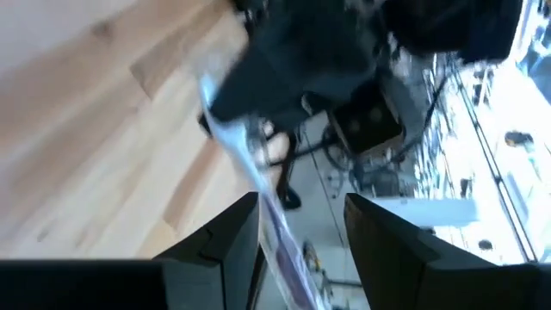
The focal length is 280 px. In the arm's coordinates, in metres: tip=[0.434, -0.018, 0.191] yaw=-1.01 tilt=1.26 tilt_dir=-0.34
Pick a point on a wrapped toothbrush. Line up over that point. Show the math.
Wrapped toothbrush: at (277, 221)
Going straight down, the gripper lands at: (269, 204)
Error right in the picture ≈ 0.004 m
Error up in the picture ≈ -0.006 m
Picture right, in the arm's axes = (cos(yaw), sin(yaw)) = (cos(-1.01), sin(-1.01)) = (0.532, -0.847)
Picture up, in the arm's axes = (-sin(yaw), cos(yaw)) = (0.847, 0.532)
Move = error right × picture right + error up × picture up = 0.004 × (0.532, -0.847) + (-0.006) × (0.847, 0.532) = (-0.003, -0.007) m
Target = tip + move = (0.434, -0.018) + (-0.003, -0.007) = (0.431, -0.025) m
Distance to move = √((-0.003)² + (-0.007)²) = 0.008 m
Lined up before the move (within 0.02 m)? 0.008 < 0.02, so yes
